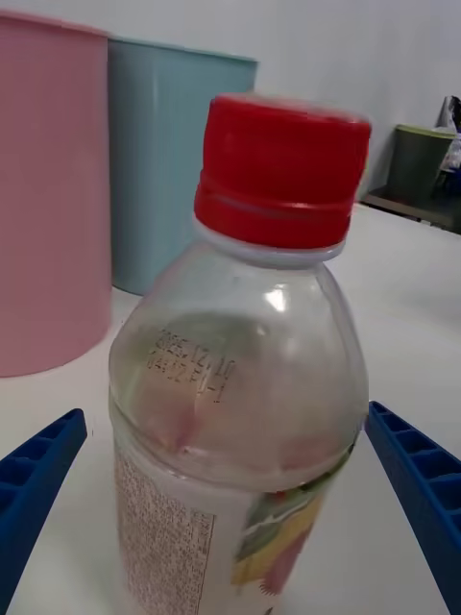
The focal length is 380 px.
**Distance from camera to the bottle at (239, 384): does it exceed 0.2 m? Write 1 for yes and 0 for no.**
0

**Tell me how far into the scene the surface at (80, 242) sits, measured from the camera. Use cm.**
26.2 cm.

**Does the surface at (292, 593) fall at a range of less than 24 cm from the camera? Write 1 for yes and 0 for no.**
1

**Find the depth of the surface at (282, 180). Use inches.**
2.5 in.

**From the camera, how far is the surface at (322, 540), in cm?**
20.6 cm.

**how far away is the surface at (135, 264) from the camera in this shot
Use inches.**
15.0 in.

